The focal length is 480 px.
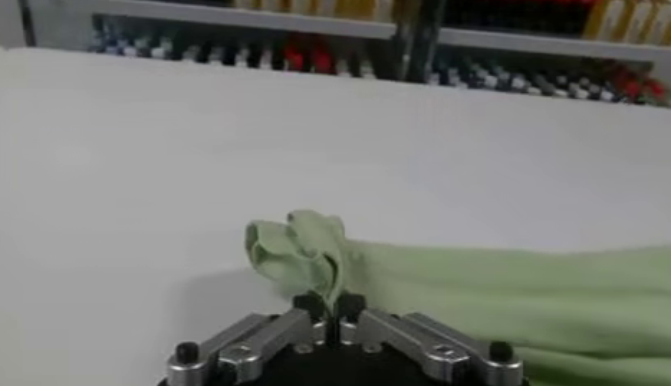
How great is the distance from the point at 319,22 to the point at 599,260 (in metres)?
1.022

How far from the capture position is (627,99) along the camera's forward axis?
1407 mm

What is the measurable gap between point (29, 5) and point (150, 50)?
30.1 cm

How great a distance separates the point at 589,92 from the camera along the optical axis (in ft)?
4.692

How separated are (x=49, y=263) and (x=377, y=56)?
4.198 feet

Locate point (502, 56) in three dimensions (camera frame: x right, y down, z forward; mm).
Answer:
(527, -434, 1543)

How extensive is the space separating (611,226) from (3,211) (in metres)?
0.448

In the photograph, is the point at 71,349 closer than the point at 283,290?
Yes

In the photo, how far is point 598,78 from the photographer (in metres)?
1.519

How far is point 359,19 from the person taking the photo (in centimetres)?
125.0

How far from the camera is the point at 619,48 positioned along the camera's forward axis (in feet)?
4.336

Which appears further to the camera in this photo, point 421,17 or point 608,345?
point 421,17

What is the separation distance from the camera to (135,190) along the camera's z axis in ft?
1.115

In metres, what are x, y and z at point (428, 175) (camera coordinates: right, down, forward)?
(0.080, -0.015, 0.417)

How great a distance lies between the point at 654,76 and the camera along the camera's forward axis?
171.4 cm

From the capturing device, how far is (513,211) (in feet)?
1.272

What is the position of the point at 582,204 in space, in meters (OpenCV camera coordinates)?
(0.206, 0.009, 0.412)

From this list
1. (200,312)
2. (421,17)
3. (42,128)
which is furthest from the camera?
(421,17)

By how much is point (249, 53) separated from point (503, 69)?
790mm

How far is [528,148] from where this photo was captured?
492 mm

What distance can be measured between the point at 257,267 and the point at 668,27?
1.496m

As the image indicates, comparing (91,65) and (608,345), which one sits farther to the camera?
(91,65)

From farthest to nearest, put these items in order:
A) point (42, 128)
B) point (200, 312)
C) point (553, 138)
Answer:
point (553, 138)
point (42, 128)
point (200, 312)
